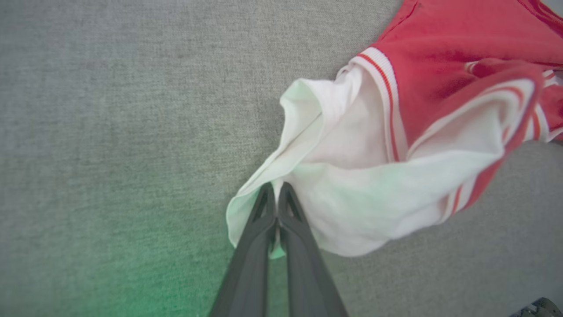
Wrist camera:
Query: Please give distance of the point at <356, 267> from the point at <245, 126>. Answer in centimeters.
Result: 9.5 cm
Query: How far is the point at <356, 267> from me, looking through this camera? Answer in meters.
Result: 0.114 m
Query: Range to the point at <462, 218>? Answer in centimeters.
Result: 13.3 cm
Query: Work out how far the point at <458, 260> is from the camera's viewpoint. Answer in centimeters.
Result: 12.5 cm
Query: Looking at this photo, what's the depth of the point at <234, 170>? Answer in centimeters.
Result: 11.0 cm
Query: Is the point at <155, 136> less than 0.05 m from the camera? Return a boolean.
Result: False
